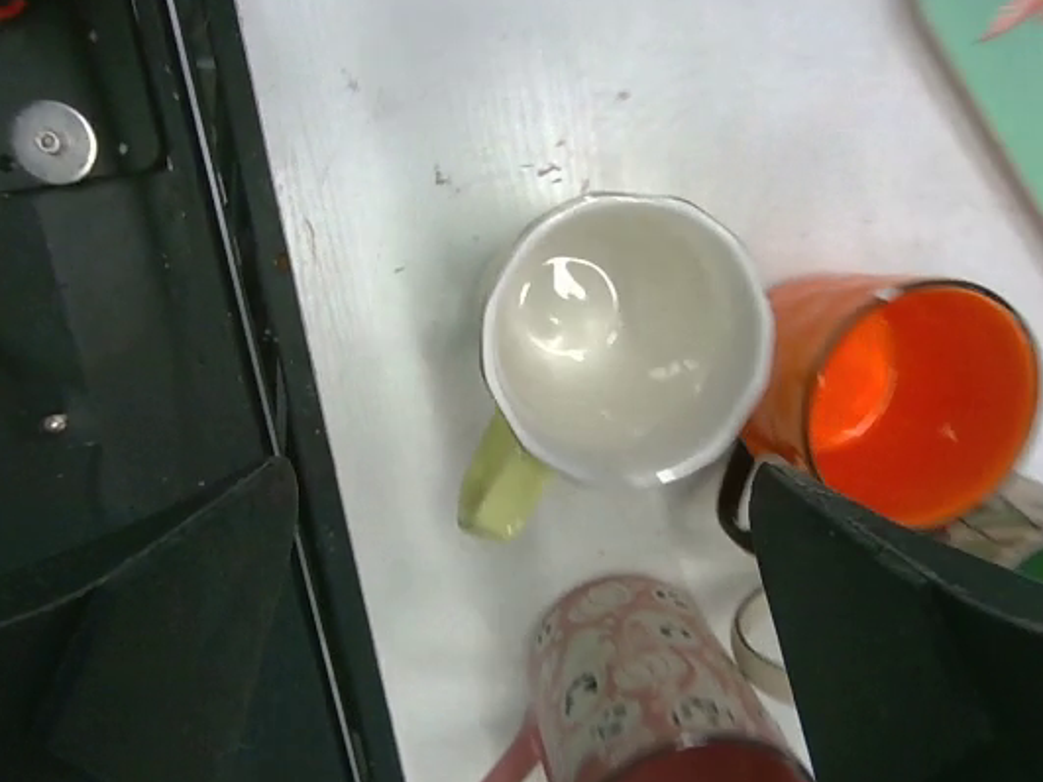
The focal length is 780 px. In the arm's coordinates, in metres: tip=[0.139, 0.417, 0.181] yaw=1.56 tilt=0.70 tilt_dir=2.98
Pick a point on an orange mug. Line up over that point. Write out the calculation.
Orange mug: at (914, 395)
Going straight down, the gripper lands at: (476, 349)
Offset right in the image ~ 0.179 m
Offset up in the image ~ -0.017 m
Image right, in the arm's axes = (cos(yaw), sin(yaw)) = (cos(1.56), sin(1.56)) = (0.011, 1.000)
Image up, in the arm's axes = (-sin(yaw), cos(yaw)) = (-1.000, 0.011)
Move = offset right * image right + offset up * image up = 0.179 * (0.011, 1.000) + (-0.017) * (-1.000, 0.011) = (0.019, 0.179) m
Target = tip + move = (0.139, 0.417) + (0.019, 0.179) = (0.158, 0.596) m
Distance to move = sqrt(0.019**2 + 0.179**2) = 0.180 m
Lined up before moving (within 0.02 m)? 0.180 >= 0.02, so no
